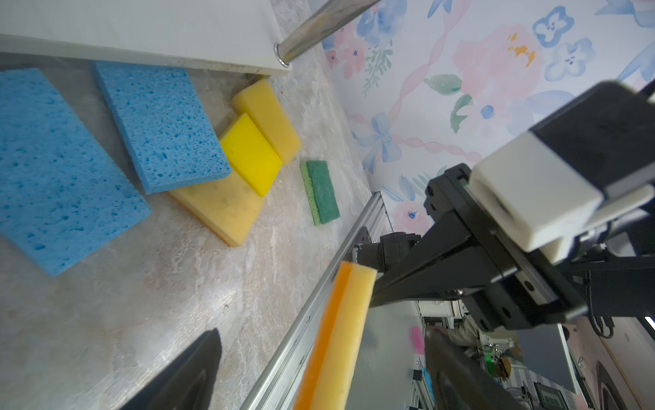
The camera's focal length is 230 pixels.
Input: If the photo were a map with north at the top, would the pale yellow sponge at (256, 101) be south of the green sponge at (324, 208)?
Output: no
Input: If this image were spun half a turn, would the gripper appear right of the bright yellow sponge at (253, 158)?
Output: no
